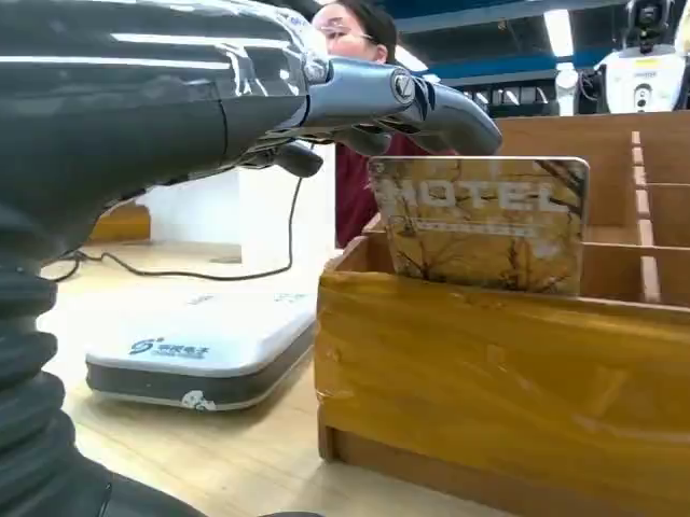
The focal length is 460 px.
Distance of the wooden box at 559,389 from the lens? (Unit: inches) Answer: 4.8in
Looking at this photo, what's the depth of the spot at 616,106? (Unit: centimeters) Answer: 185.6cm
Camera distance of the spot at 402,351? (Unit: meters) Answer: 0.145m
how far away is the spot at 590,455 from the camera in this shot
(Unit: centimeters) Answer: 12.1cm
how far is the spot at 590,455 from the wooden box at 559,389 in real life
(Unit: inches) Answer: 0.8in
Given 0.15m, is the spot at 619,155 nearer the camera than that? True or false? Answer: false
